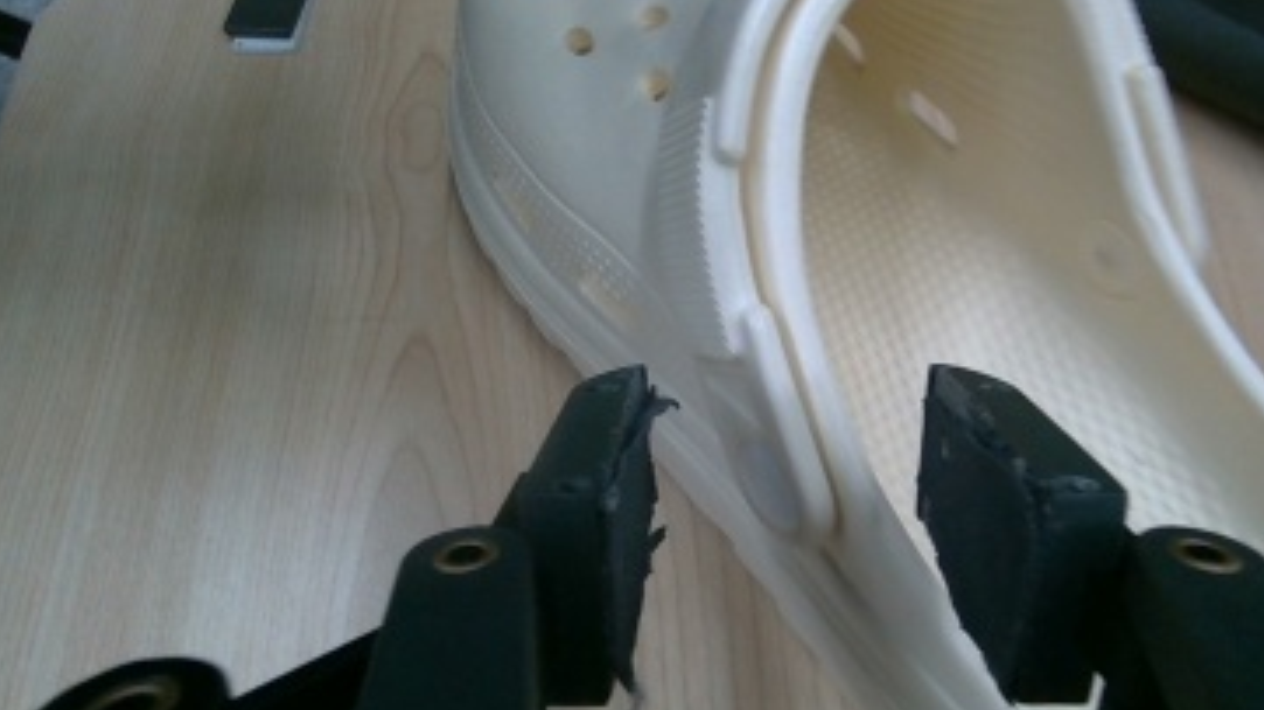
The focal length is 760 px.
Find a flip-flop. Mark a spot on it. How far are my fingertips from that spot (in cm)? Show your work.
Where the fingertips would meet: pixel (786, 432), depth ~ 11.2 cm
Flip-flop: pixel (824, 253), depth ~ 20.1 cm
Ahead = object depth - fingertip depth = 20.1 - 11.2 = 8.9 cm
Right of the fingertips ~ 1.7 cm
Down from the fingertips ~ -4.2 cm
Distance = sqrt(ahead**2 + right**2 + down**2) = sqrt(8.9**2 + 1.7**2 + (-4.2)**2) = 10.0 cm
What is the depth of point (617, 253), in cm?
14.0
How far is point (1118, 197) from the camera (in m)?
0.136
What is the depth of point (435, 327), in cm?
19.3
